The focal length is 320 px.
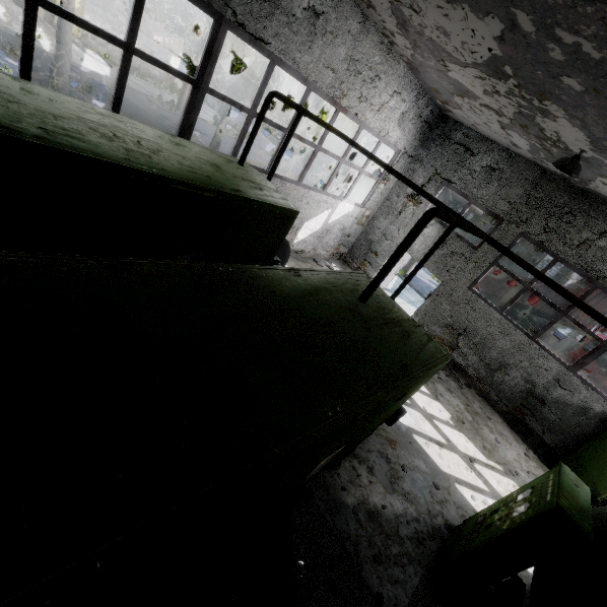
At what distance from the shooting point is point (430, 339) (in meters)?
4.92

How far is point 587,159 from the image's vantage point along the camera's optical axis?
7396 mm

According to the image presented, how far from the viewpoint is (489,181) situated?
1131 centimetres

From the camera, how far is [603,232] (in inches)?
374

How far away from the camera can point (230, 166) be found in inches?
255

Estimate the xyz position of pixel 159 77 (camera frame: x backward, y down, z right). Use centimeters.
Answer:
(-2560, -1763, -1121)

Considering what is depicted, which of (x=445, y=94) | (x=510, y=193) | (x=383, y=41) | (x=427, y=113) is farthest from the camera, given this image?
(x=427, y=113)

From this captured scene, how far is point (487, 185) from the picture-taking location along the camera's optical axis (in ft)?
37.3

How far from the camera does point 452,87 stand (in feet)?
28.8

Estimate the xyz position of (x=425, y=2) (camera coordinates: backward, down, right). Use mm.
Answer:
(-5480, -5045, 2051)

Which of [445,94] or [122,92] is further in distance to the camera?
[445,94]

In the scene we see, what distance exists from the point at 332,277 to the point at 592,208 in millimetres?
9814

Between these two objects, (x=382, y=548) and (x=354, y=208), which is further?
(x=354, y=208)

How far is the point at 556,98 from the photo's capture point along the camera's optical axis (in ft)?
18.6

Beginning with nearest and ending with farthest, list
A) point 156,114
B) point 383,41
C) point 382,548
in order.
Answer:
point 382,548 → point 383,41 → point 156,114

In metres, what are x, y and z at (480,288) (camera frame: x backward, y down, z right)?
(-20.45, -0.93, 11.19)

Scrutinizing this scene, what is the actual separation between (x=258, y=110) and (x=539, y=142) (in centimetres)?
4891

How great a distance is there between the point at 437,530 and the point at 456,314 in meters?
7.93

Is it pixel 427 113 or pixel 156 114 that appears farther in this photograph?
pixel 156 114

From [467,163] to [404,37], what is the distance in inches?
221

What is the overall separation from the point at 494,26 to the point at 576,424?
11.1 m

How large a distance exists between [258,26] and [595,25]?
5.67m

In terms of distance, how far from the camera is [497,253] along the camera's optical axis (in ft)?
36.9
